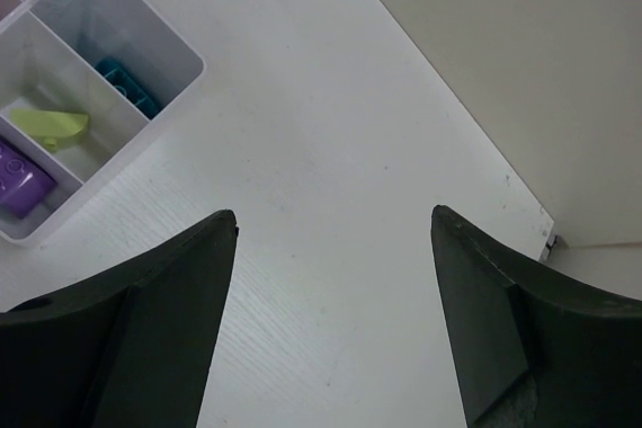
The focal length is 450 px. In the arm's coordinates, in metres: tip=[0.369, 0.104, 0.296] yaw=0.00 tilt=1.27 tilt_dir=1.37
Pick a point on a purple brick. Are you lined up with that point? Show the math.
Purple brick: at (17, 185)
Where the gripper would land if lowered vertically: (166, 278)
Error right in the image ≈ -0.109 m
Error up in the image ≈ 0.052 m
Image right, in the arm's axes = (cos(yaw), sin(yaw)) = (cos(0.00), sin(0.00)) = (1.000, 0.000)
Image up, in the arm's axes = (-sin(yaw), cos(yaw)) = (0.000, 1.000)
Move = error right · image right + error up · image up = -0.109 · (1.000, 0.000) + 0.052 · (0.000, 1.000) = (-0.109, 0.052) m
Target = tip + move = (0.369, 0.104) + (-0.109, 0.052) = (0.260, 0.156) m
Distance to move = √((-0.109)² + 0.052²) = 0.121 m
Lined up (within 0.02 m)? 0.121 ≥ 0.02, so no
